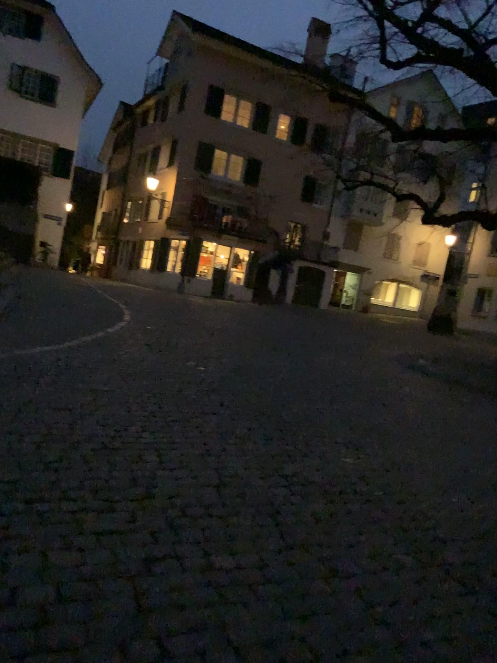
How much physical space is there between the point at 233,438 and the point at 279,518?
140cm

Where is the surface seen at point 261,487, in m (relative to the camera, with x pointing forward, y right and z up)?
(3.47, 0.09, -1.03)

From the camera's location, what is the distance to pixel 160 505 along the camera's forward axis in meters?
2.93

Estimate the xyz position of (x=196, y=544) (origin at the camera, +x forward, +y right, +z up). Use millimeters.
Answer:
(2588, -241, -1037)

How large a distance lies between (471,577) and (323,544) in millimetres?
742

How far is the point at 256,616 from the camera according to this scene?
2.11 m

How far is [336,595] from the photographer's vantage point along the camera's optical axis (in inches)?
93.0

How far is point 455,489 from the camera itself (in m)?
4.12

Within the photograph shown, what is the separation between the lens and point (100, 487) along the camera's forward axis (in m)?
3.02

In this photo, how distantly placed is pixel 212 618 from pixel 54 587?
0.60 m

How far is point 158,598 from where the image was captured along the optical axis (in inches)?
83.7

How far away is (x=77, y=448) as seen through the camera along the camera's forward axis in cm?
354

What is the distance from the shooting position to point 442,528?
10.9ft

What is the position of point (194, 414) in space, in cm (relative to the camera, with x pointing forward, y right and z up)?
(490, -48, -81)

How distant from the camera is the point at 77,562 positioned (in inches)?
88.7
